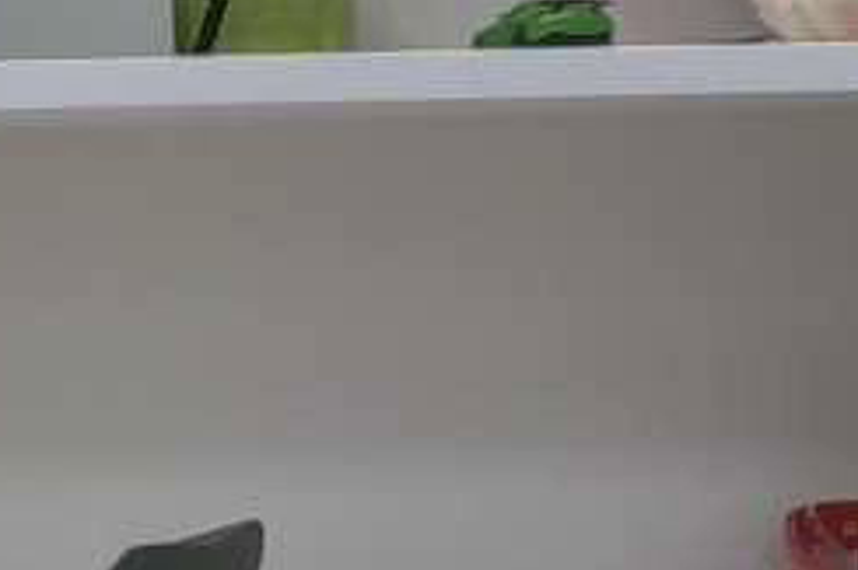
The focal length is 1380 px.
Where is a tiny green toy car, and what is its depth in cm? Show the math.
Location: (537, 22)
Edge pixels: (492, 22), (611, 22)
Size in the image = 611 - 492 = 119 px
Physical size ~ 4.9 cm
Depth = focal length * physical size / size in the image = 1380 * 4.9 / 119 = 56.8 cm
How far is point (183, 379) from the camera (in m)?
0.746
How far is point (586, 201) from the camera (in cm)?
73.7
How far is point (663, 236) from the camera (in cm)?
73.8
